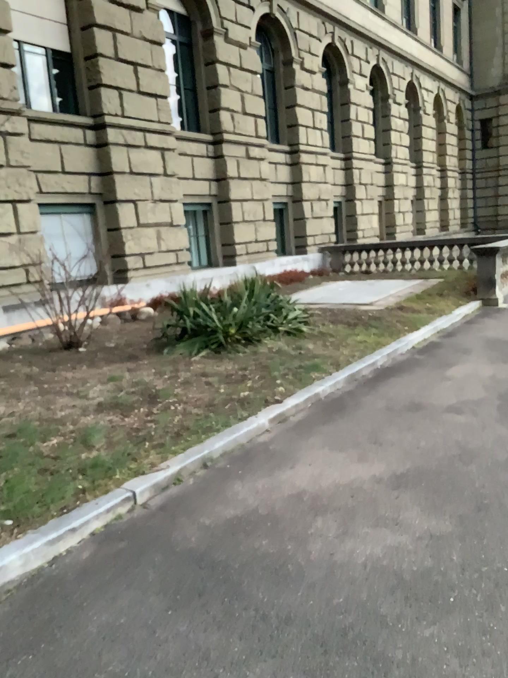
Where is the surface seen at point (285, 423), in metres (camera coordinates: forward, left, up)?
(4.60, -0.27, -0.75)

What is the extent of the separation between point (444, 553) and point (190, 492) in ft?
4.90

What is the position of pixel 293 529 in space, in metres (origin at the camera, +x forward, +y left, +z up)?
(2.97, -0.21, -1.04)

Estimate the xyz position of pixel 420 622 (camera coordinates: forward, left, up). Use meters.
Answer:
(2.25, -0.67, -1.15)

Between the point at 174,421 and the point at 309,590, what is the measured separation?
2177mm

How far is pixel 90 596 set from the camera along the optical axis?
8.29ft

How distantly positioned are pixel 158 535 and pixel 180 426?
1.38 m

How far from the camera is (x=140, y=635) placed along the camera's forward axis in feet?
7.40

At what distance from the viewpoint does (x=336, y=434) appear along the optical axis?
169 inches

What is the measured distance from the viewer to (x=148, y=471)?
3.59 metres

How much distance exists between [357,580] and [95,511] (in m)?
1.49

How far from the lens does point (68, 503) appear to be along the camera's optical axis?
3213 mm

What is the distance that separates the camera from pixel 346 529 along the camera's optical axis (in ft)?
9.66

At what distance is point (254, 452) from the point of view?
158 inches

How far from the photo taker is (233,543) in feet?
9.45

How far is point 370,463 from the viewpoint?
3.73 meters

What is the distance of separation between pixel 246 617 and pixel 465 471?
182cm
